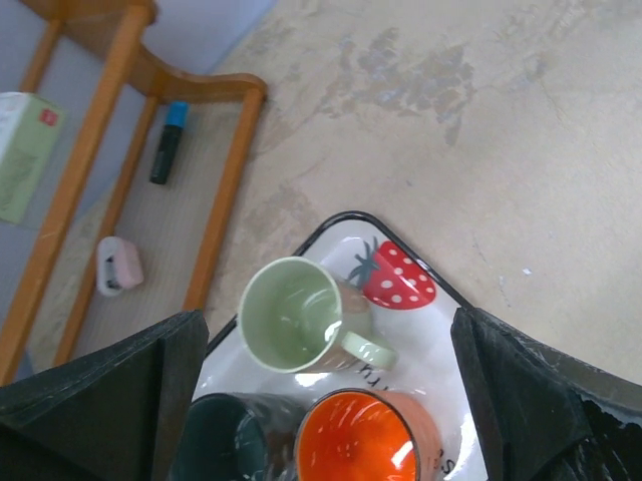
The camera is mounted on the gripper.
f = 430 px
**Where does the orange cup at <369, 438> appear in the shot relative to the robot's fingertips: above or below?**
The orange cup at <369, 438> appears below the robot's fingertips in the shot.

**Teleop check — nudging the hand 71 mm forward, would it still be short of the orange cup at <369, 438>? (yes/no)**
no

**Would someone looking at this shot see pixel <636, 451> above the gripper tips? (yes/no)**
No.

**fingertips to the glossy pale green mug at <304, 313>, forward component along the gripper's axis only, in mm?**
Roughly 139 mm ahead of the tips.

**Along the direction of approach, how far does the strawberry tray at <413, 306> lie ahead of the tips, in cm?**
I'd say 13.4 cm.

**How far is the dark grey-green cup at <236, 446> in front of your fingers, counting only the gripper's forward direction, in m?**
Close to 0.043 m.

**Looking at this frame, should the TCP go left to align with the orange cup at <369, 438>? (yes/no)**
no

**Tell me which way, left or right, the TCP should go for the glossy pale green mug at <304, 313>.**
left

